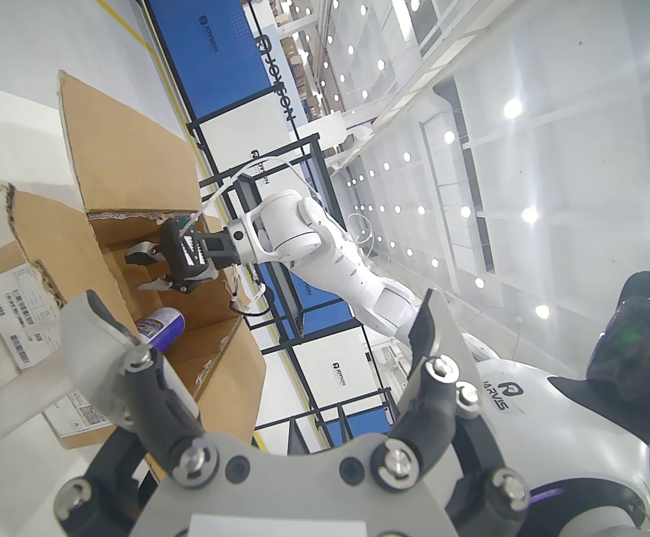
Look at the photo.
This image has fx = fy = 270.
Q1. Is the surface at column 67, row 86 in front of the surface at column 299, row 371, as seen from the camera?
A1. Yes

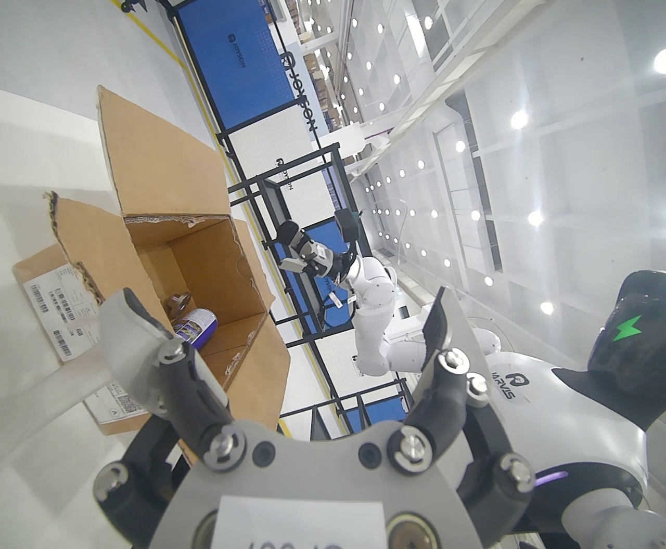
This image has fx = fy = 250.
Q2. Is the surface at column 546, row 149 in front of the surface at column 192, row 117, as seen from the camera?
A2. No

